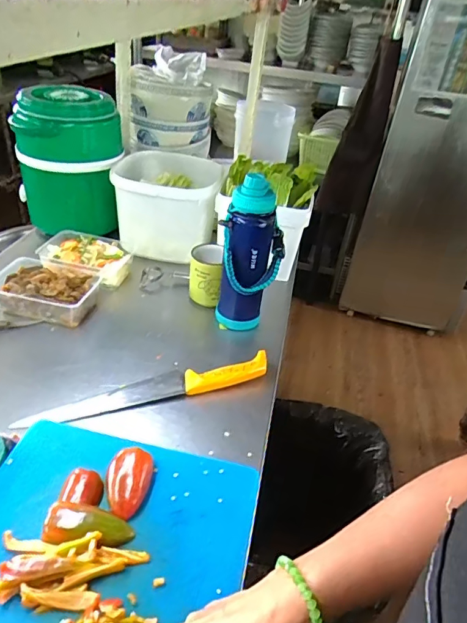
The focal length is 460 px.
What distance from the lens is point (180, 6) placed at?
366 millimetres

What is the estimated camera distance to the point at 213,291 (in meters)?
0.84

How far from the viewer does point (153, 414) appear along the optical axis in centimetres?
65.1

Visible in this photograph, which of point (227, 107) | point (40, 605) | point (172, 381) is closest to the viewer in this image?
point (40, 605)

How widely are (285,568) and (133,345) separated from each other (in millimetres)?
491

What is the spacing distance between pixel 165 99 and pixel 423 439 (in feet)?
4.93

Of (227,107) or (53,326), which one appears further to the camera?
(227,107)

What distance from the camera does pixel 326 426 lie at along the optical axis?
1062mm

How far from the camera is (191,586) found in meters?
0.45

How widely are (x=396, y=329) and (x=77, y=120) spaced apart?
176.7 cm

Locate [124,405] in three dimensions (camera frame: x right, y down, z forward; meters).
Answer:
(-0.157, 0.135, 0.657)

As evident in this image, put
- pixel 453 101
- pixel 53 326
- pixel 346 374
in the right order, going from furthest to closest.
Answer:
pixel 346 374
pixel 453 101
pixel 53 326

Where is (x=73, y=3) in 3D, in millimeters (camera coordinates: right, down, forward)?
(-77, -149, 221)

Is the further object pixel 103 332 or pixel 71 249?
pixel 71 249

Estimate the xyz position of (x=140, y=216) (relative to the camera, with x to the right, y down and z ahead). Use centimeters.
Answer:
(-18.6, -18.9, 91.0)

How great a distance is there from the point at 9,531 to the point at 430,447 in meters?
1.63

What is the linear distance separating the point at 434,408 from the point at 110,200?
153.6 centimetres

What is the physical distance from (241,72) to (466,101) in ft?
3.34

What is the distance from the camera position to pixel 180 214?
35.62 inches

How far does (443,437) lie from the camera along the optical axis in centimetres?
175.7

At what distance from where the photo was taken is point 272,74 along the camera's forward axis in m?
2.14

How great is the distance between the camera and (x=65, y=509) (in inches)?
18.94

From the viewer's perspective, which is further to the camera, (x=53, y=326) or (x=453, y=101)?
(x=453, y=101)
